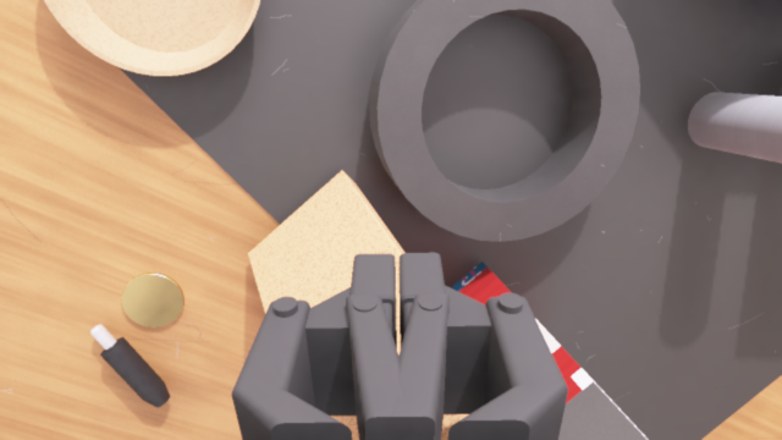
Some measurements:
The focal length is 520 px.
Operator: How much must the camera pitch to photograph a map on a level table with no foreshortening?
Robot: 20°
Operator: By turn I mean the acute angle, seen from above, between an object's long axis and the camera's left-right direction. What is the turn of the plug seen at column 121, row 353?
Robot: 60°
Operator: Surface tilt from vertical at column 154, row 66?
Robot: 22°
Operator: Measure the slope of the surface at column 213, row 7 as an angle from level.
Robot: 0°
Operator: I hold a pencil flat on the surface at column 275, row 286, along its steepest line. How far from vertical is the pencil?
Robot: 20°
